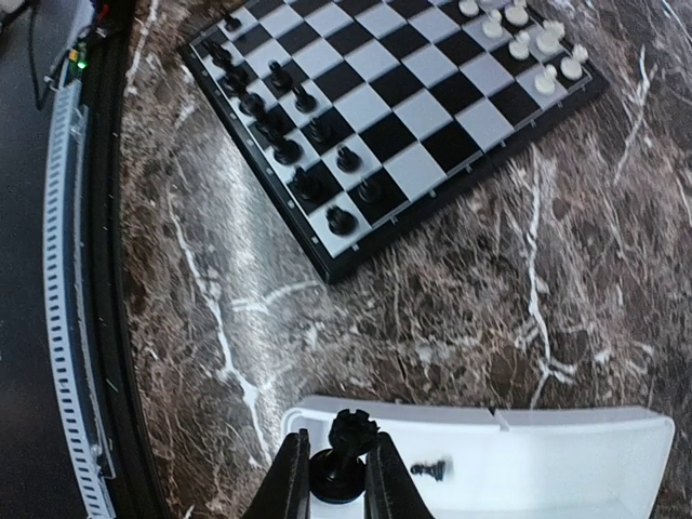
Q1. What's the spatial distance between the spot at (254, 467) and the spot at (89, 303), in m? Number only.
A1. 0.218

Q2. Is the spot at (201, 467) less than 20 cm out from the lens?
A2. No.

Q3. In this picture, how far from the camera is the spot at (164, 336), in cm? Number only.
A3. 28.3

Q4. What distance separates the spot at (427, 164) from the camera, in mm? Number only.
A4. 243

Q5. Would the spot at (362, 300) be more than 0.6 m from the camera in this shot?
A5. No.

